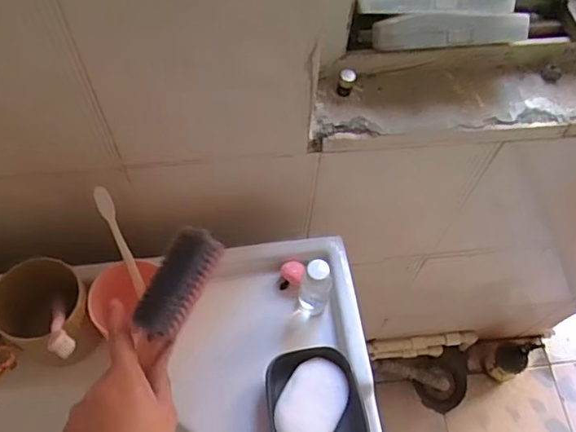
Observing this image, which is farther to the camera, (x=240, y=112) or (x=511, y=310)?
(x=511, y=310)

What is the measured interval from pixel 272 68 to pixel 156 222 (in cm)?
21.9

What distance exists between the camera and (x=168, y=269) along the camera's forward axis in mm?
436

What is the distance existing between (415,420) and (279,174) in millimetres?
912

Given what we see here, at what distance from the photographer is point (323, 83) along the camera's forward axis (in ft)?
1.79

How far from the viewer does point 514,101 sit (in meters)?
0.56

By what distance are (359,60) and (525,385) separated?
1100 millimetres

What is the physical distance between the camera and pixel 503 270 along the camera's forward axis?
1293 millimetres

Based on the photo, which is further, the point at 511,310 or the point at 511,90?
the point at 511,310

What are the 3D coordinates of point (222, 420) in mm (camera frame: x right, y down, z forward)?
(-65, 205, 524)

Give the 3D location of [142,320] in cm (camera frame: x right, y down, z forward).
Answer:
(-11.5, 8.3, 41.4)

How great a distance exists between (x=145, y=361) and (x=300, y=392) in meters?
0.17

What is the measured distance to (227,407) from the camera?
530 mm

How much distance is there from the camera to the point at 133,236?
0.60m

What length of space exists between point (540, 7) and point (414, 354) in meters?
0.88

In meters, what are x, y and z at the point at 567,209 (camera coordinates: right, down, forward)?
(0.694, -0.015, 1.299)

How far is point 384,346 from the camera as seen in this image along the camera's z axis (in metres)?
1.23

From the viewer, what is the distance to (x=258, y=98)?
1.868ft

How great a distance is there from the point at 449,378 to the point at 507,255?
33.7 cm

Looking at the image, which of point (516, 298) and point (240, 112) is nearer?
point (240, 112)

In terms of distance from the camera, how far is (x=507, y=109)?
55.1 cm
